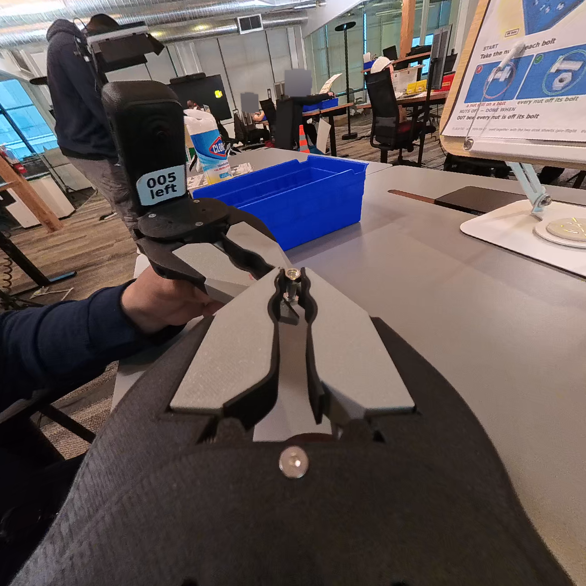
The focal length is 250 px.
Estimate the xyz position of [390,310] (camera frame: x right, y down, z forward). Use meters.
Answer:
(0.113, 0.020, 0.284)

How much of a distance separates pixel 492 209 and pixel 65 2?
21.721 ft

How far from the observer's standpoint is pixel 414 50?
4.105 meters

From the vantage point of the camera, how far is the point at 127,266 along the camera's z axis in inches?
96.76

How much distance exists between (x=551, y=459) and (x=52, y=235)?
18.481ft

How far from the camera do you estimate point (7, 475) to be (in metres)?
0.247

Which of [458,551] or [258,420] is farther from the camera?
[258,420]

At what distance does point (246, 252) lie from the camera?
0.181 m

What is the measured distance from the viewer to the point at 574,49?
224mm

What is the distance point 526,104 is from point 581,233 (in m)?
0.177

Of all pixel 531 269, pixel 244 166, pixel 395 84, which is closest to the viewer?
pixel 531 269

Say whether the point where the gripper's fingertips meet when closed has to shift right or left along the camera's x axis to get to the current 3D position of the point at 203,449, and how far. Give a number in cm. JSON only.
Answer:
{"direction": "left", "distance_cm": 1.8}

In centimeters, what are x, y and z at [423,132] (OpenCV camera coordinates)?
(104.4, -128.4, 197.2)

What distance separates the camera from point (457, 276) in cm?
30.8

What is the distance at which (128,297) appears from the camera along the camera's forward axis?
26.2 centimetres

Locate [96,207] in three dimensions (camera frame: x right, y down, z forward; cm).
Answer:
(-396.5, -171.9, 495.6)

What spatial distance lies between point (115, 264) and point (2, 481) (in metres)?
2.836

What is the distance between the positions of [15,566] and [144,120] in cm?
36.4

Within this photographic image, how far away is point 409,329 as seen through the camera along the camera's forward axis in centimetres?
25.7

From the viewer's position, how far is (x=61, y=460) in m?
0.429

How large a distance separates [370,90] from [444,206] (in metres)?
2.778

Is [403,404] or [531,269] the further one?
[531,269]

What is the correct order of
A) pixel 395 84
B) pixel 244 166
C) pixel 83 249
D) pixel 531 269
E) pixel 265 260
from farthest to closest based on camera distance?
pixel 83 249, pixel 395 84, pixel 244 166, pixel 531 269, pixel 265 260

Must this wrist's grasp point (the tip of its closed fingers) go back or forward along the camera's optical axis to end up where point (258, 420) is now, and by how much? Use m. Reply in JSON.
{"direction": "back", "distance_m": 0.078}

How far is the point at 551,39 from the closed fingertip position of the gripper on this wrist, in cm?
34.9

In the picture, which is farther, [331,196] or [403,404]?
[331,196]

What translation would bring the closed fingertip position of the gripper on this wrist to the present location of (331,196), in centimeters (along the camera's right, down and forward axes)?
(6.5, -14.8, 26.1)
